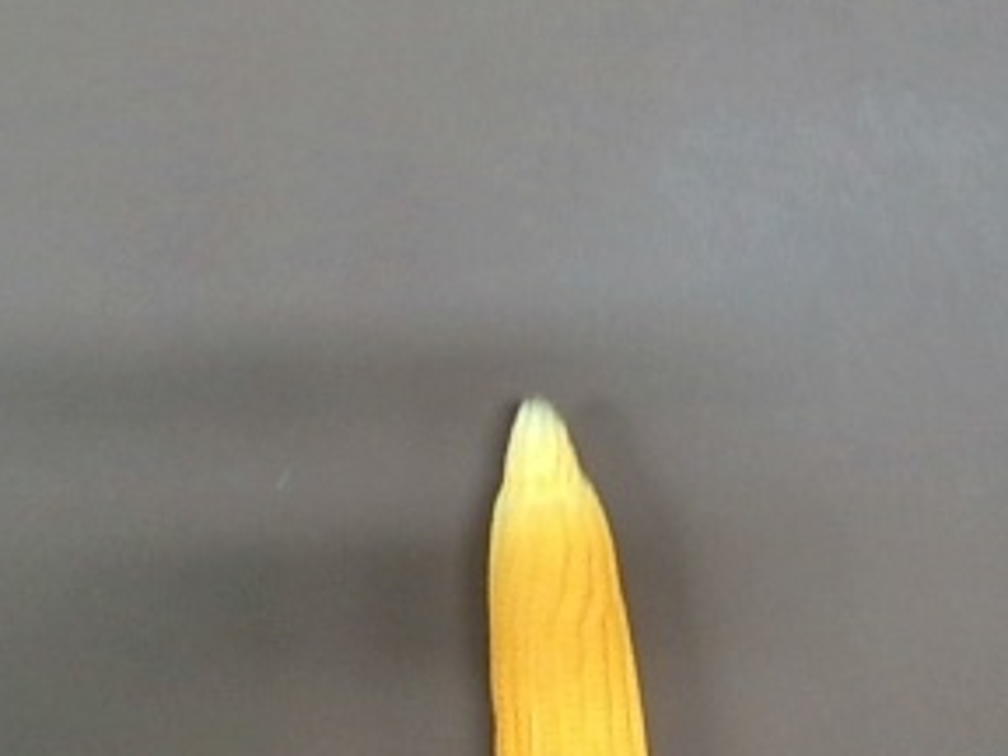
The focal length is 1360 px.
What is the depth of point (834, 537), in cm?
46.4
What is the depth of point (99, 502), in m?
0.465
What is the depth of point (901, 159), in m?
0.461
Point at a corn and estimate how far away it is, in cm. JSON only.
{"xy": [565, 670], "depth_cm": 42.8}
